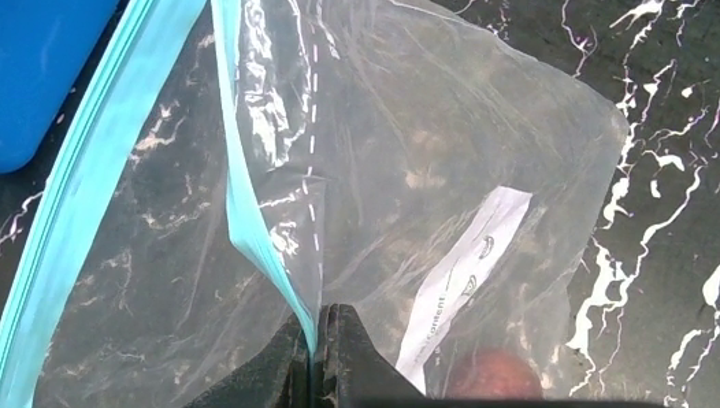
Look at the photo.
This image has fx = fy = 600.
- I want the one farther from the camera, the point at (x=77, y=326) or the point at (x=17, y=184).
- the point at (x=17, y=184)
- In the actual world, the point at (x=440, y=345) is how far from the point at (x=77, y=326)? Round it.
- 0.23 m
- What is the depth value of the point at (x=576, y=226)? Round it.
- 0.36 m
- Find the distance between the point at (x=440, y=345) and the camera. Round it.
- 0.35 m
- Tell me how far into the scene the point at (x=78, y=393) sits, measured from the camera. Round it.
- 0.36 m
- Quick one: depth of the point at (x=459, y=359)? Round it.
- 0.35 m
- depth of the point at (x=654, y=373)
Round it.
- 0.32 m
